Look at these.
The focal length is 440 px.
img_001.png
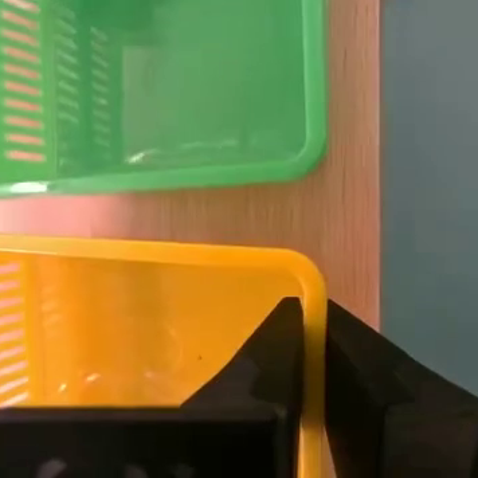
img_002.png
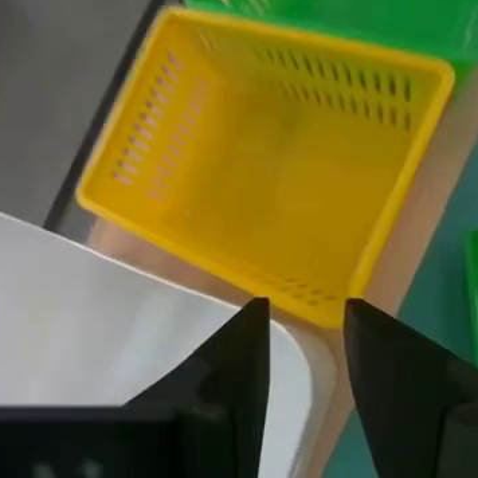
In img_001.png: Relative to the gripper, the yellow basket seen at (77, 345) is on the left.
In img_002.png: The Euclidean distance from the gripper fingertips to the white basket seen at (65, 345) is 7.3 inches.
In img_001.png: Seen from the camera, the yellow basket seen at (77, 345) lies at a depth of 7.9 inches.
